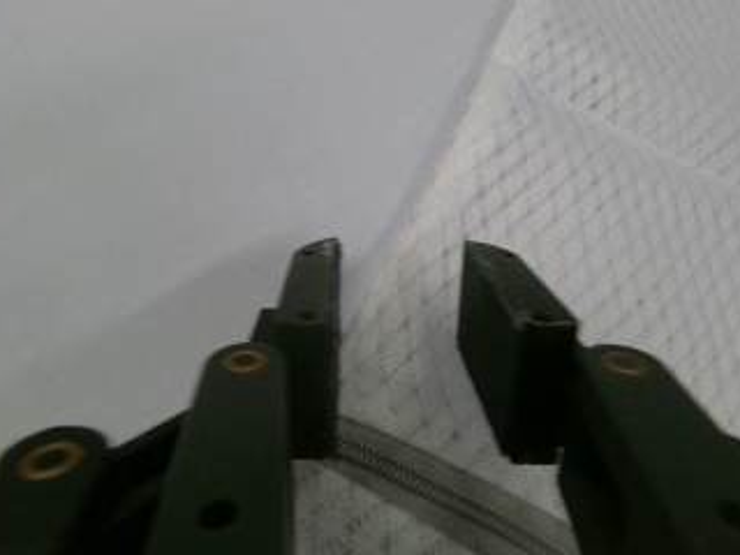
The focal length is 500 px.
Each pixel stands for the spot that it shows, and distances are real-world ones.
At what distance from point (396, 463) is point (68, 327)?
73 mm

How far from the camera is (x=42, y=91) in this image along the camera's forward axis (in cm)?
12.1

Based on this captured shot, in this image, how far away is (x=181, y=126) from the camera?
12.4cm

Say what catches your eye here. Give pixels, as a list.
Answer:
- mesh (671, 174)

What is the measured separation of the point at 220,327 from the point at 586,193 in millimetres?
98

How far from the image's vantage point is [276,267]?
116 mm

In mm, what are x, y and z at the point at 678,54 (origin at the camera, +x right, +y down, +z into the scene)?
(102, -74, 170)

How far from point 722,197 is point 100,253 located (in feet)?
0.558

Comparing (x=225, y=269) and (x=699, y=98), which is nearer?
(x=225, y=269)

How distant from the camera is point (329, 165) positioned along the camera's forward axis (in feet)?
0.420

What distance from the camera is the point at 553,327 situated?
0.241 ft

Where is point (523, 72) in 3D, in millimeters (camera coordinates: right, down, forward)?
(47, -62, 154)

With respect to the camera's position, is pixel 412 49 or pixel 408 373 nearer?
pixel 408 373

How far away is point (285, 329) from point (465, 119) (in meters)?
0.094

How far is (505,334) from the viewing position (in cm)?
7.8

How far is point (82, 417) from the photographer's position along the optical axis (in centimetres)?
9.8

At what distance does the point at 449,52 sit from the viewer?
0.490ft

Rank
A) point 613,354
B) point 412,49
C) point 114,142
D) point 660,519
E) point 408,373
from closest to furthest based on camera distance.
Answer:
point 660,519
point 613,354
point 408,373
point 114,142
point 412,49
